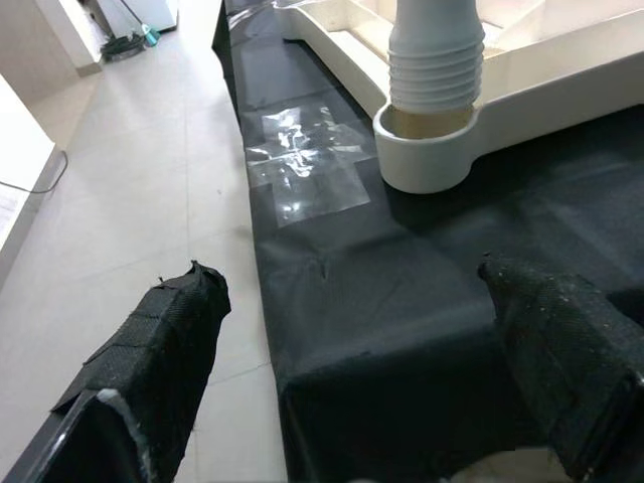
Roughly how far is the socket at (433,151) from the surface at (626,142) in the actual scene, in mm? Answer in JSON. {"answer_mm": 107}
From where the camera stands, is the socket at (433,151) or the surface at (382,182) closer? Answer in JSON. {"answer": "socket at (433,151)"}
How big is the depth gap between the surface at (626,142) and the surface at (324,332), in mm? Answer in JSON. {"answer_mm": 43}
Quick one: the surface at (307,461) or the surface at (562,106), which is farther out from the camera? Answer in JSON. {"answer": "surface at (562,106)"}
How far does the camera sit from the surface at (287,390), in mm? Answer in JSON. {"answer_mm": 157}
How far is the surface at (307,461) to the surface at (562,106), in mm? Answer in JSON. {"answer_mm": 212}
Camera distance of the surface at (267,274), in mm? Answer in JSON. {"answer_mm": 203}
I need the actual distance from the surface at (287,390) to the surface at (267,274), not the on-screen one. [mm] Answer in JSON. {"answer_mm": 63}
